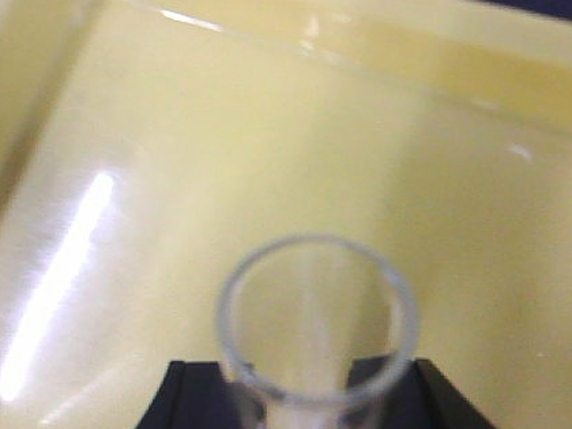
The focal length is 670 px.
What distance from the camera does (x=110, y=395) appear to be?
0.909ft

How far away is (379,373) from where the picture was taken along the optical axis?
3.83 inches

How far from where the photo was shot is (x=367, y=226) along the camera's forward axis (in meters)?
0.248

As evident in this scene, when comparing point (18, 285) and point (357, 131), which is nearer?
point (357, 131)

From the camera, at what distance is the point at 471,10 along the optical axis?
0.215 metres

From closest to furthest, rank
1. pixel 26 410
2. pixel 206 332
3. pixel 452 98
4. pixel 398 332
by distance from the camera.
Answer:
pixel 398 332
pixel 452 98
pixel 206 332
pixel 26 410

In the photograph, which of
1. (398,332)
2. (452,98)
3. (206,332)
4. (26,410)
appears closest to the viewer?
(398,332)

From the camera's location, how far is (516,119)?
0.234 meters

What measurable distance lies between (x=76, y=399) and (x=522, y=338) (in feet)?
0.588

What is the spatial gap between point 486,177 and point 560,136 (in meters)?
0.027

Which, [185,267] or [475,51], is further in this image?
[185,267]

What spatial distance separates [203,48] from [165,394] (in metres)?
0.212

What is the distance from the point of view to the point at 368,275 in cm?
21.9

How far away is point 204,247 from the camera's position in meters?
0.273

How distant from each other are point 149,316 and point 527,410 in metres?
0.149

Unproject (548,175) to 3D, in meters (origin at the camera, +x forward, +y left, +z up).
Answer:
(0.227, -0.088, 0.013)

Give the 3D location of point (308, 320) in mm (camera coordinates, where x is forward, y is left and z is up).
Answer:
(164, -6, -26)

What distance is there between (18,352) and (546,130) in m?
0.233

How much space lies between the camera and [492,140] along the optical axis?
0.236m

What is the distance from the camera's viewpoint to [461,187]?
9.34 inches

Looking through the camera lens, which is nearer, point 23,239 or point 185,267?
point 185,267

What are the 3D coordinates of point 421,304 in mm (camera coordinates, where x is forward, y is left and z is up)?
(234, -47, -31)
